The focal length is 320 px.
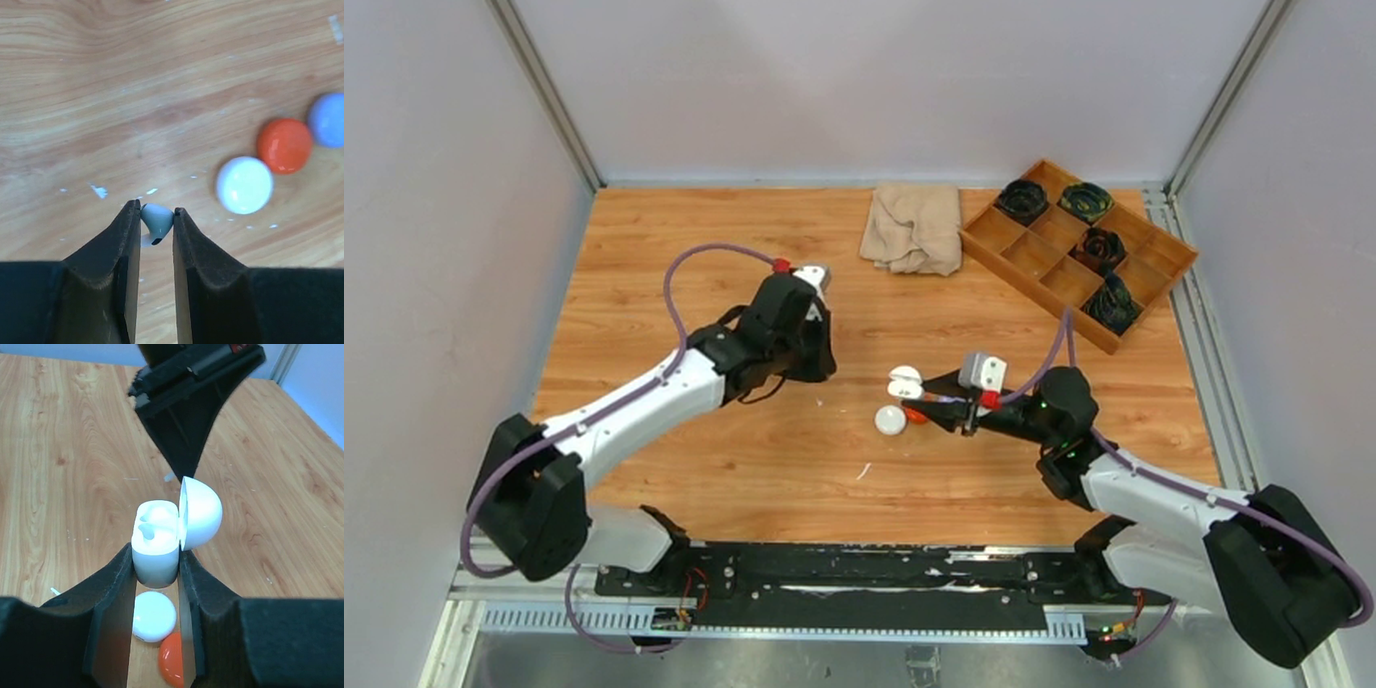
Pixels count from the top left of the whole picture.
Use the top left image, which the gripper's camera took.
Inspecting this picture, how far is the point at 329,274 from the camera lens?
0.034 m

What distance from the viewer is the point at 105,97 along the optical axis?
238mm

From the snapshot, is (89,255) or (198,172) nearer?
(89,255)

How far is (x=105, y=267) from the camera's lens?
0.075 meters

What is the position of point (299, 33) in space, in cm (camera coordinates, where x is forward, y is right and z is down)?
(27.8, 11.1, -12.1)

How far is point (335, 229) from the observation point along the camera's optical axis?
0.326m

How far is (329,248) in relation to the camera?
1.074ft

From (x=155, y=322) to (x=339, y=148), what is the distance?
0.785 feet

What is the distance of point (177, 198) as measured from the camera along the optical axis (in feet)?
0.880

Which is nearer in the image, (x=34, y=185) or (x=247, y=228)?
(x=34, y=185)

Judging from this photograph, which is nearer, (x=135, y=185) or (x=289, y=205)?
(x=135, y=185)

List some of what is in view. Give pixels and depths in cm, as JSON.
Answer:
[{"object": "pale earbud", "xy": [155, 219], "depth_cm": 13.2}]

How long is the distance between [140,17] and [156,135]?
0.293 feet

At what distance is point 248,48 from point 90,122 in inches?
5.70

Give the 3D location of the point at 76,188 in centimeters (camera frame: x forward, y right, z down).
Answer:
(24.2, -7.5, 1.2)

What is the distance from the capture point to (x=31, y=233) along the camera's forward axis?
0.237 meters

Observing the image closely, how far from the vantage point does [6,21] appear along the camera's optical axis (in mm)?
209

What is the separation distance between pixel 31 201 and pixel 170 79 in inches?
5.60
